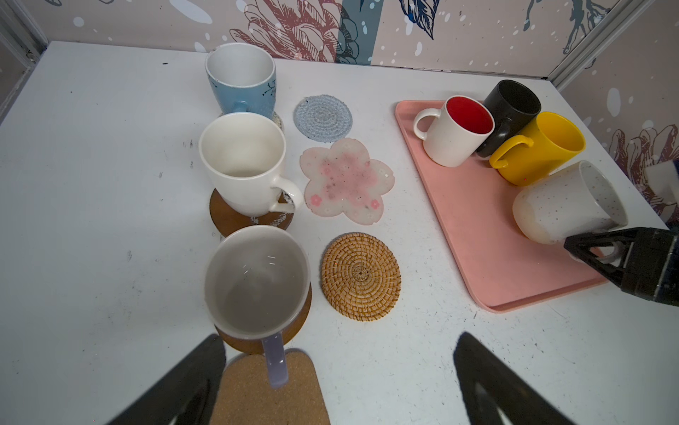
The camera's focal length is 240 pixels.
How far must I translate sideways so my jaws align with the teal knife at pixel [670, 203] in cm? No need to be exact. teal knife not visible
if the hand moves 20 centimetres straight ahead, does it still fall short of the grey-blue round at pixel [323, 118]
Answer yes or no. yes
Where in the image do you see a red-lined cup, and how far from the camera (in cm)? [452, 135], 38 centimetres
Locate the speckled cup with one point. [566, 202]
Find the wicker round. Give the pixel, then the depth in cm. [361, 275], 31 centimetres
